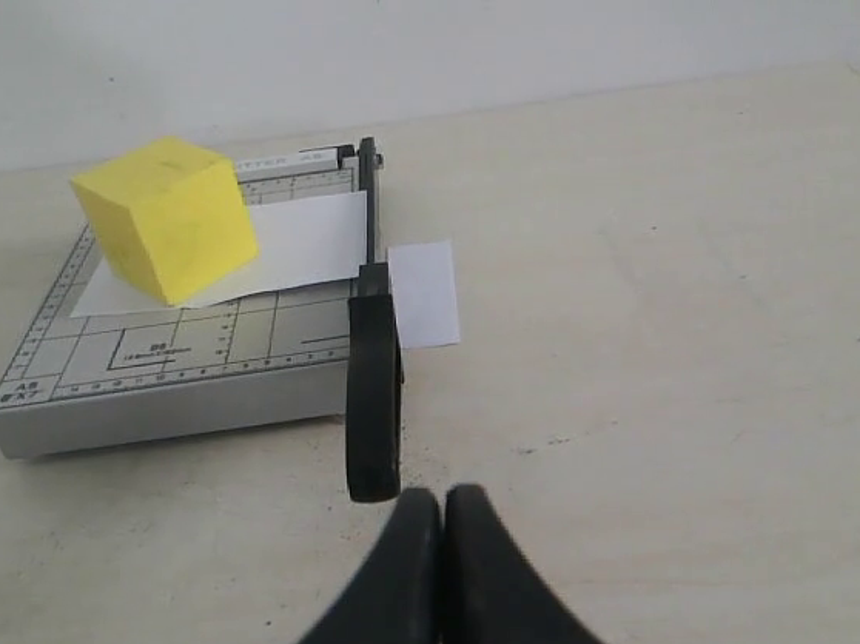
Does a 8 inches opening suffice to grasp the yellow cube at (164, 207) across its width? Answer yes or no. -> Yes.
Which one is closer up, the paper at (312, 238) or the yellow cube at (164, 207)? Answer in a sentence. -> Pretty sure it's the yellow cube.
